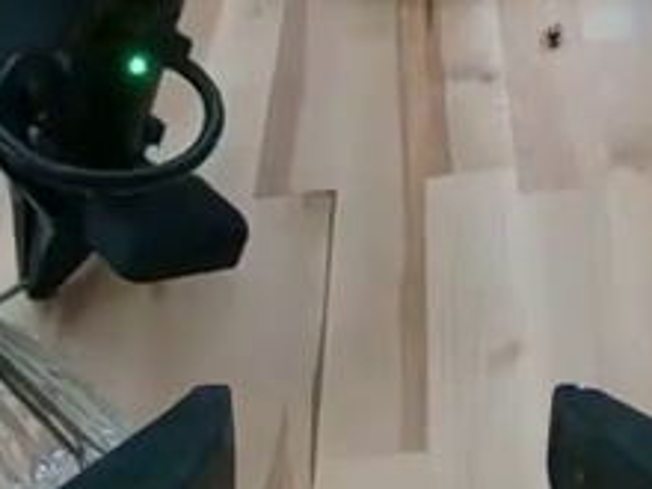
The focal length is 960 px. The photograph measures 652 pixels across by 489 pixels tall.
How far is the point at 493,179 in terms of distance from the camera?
458 millimetres

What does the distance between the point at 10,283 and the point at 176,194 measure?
13.8cm

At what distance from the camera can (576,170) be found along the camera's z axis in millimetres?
451

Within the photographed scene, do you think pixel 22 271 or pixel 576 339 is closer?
pixel 576 339

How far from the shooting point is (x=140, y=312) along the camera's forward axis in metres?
0.447

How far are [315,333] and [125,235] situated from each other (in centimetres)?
9.5

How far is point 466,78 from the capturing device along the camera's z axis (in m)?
0.517

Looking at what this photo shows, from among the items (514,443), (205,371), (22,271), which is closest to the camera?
(514,443)

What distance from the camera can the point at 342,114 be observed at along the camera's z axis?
0.520 m

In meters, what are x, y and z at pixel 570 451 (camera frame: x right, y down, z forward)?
(0.025, 0.021, 0.098)

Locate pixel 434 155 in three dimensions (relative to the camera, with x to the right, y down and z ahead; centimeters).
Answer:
(5.3, -4.4, 48.0)

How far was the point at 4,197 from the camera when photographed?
535mm

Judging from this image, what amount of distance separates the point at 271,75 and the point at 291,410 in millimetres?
240

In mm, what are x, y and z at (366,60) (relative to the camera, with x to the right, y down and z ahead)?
(22, -105, 552)

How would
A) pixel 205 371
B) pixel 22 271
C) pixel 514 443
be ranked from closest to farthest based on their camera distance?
pixel 514 443 < pixel 205 371 < pixel 22 271

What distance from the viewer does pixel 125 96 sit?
0.389m

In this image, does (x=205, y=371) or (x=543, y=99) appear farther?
(x=543, y=99)

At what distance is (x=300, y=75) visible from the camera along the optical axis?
1.817 ft

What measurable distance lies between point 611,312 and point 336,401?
0.383 ft

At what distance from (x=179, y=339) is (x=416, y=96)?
0.617 feet

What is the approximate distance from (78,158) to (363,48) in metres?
0.225

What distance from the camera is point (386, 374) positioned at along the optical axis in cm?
39.2

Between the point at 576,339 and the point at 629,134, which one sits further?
the point at 629,134
